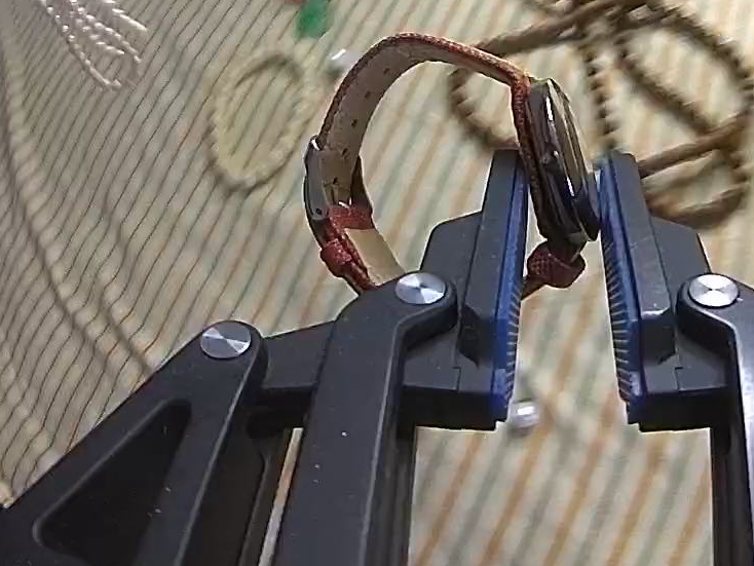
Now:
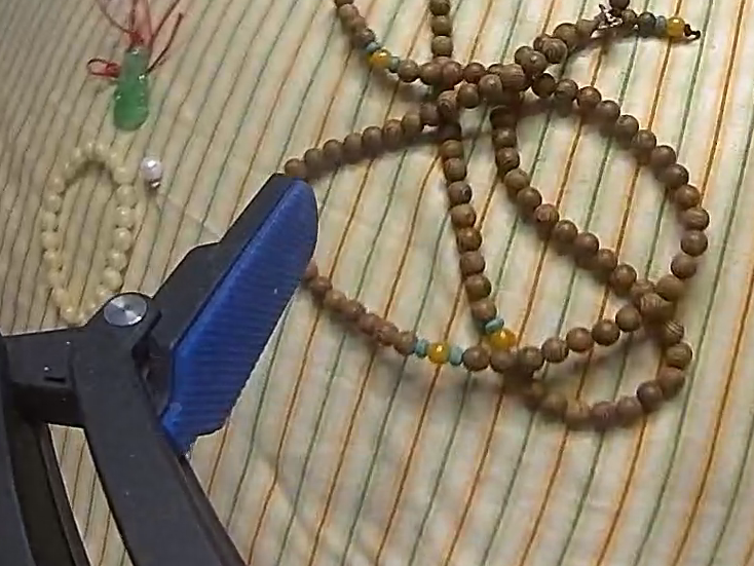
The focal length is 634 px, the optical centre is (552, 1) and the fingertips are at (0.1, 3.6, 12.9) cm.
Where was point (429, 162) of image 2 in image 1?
[569, 52]
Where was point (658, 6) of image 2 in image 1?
out of view
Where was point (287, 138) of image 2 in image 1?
[460, 37]
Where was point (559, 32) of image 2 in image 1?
out of view
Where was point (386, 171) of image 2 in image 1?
[539, 56]
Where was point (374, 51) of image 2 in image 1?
out of view
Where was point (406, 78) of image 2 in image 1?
[551, 1]
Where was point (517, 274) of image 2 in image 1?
[634, 119]
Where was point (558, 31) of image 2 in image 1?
out of view
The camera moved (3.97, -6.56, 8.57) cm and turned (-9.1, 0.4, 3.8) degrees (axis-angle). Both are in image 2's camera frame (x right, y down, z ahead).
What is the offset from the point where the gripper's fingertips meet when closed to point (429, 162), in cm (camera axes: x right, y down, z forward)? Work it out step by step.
Match in image 1: (569, 52)
Lens distortion: small
Without the rotation = (569, 52) rotated by (9.1, -0.4, -3.8) degrees = (565, -50)
Disparity in y = -50 - 162 = -212 px
Pixels from centre = -50 - 1 = -51 px
Depth = (focal length · move down - pixels from centre · move ahead) / disparity = (634 · (-6.56) - (-51) · 8.57) / (-212) = (-4159.04 - (-437.07)) / (-212) = -3721.97 / (-212) = 17.6 cm
Right of the camera ≈ -3.5 cm
Down from the camera ≈ 4.6 cm
Offset = (right, down, depth) - fingertips = (-3.5, 4.6, 17.6) - (0.1, 3.6, 12.9) = (-3.6, 1.0, 4.7) cm
Between the fingers? no
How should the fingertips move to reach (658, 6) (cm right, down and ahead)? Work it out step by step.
Match in image 1: out of view, so can't triangulate
Depth by eye ≈ 18.7 cm
Right of the camera = (x - centre x) · depth / focal length = (658 - 552) · 18.7 / 634 = 3.1 cm
Down from the camera = (y - centre y) · depth / focal length = (6 - 1) · 18.7 / 634 = 0.1 cm
Offset = (right, down, depth) - fingertips = (3.1, 0.1, 18.7) - (0.1, 3.6, 12.9) = (3.0, -3.5, 5.8) cm
Between the fingers? no
